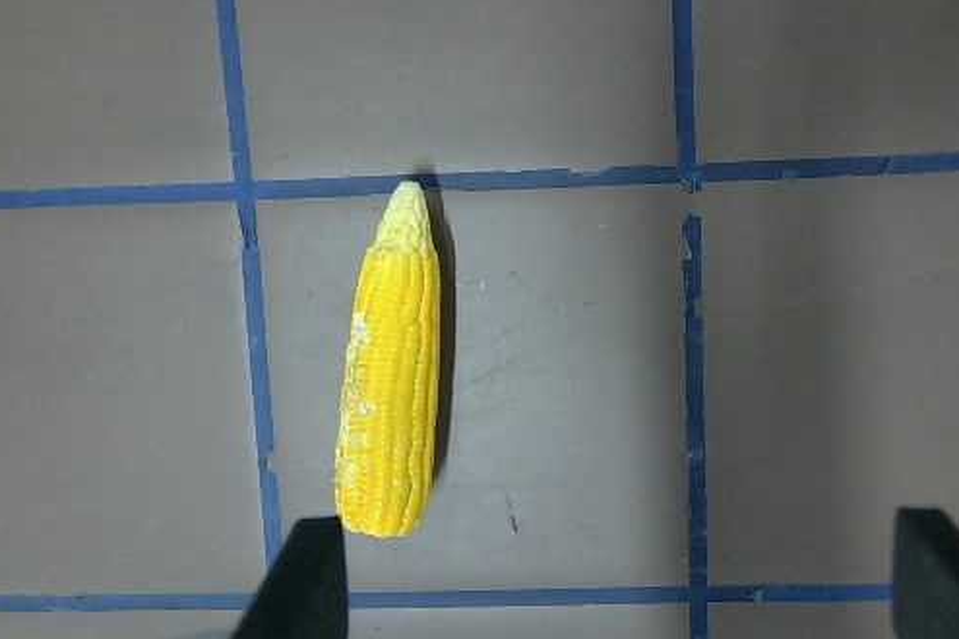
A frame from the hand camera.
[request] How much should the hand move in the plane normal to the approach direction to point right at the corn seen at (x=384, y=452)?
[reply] You'd move 3.7 inches to the left and 3.8 inches down.
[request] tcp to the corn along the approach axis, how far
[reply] Around 11.1 inches forward.
